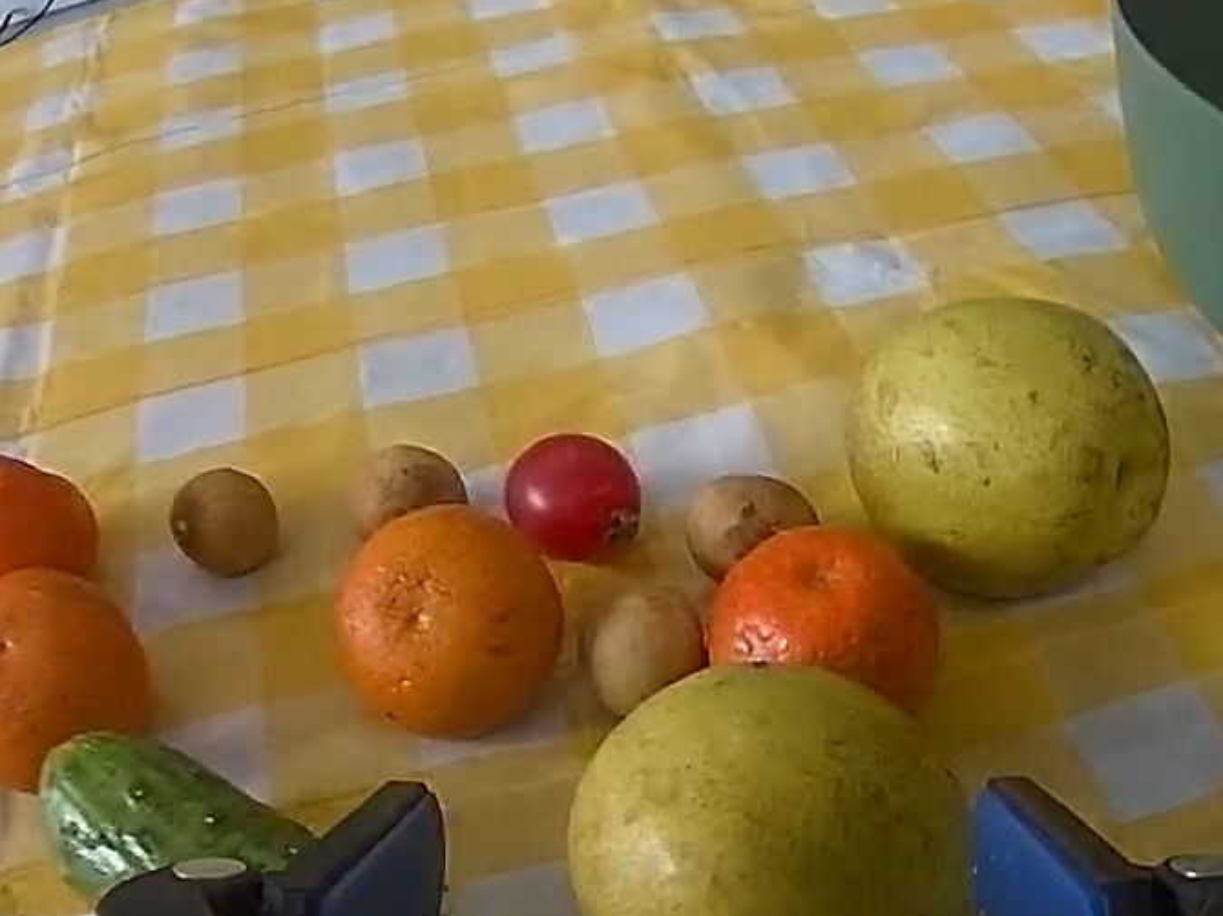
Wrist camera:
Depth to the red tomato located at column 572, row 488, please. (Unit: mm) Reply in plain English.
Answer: The camera is separated from the red tomato located at column 572, row 488 by 296 millimeters.
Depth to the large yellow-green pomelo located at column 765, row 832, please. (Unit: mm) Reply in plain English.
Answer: The camera is separated from the large yellow-green pomelo located at column 765, row 832 by 193 millimeters.
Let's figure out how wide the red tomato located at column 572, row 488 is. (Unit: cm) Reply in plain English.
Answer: A grasp on the red tomato located at column 572, row 488 requires a jaw opening of about 3.0 centimeters.
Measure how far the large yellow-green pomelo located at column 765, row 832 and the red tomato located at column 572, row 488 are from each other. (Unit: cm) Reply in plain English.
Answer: Between the large yellow-green pomelo located at column 765, row 832 and the red tomato located at column 572, row 488, the distance is 12.0 centimeters.
